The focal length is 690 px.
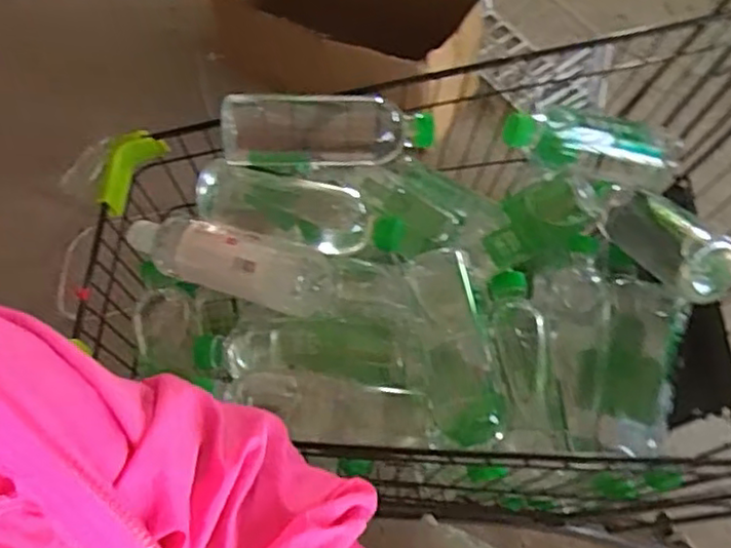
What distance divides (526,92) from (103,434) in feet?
1.785

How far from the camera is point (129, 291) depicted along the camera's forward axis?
0.713 meters

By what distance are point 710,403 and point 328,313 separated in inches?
14.16

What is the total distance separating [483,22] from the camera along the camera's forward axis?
5.624ft

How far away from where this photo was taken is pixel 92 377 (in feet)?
1.000

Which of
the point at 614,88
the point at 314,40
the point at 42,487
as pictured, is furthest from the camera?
the point at 314,40

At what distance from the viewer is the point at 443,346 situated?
2.256ft

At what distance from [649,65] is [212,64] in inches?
53.87

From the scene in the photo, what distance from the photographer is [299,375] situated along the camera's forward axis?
1.905 ft

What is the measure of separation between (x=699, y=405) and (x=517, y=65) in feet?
1.190

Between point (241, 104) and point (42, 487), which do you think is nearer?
point (42, 487)

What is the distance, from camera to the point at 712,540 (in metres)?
1.146

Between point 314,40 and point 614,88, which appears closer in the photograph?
point 614,88

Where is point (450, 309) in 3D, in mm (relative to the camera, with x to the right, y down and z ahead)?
(81, 34, 660)

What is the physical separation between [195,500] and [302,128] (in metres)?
0.422

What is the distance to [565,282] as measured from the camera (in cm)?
68.8

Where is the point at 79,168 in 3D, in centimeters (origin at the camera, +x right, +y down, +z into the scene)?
(-67.5, -24.9, 166.5)

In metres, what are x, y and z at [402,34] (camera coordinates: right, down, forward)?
(0.087, -0.557, 1.609)

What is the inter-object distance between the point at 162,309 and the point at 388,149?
300 millimetres

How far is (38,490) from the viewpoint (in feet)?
0.727

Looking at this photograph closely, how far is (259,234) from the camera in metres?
0.659

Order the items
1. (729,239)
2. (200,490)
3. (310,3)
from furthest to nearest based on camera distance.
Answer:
1. (310,3)
2. (729,239)
3. (200,490)

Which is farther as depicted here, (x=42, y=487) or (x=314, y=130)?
(x=314, y=130)
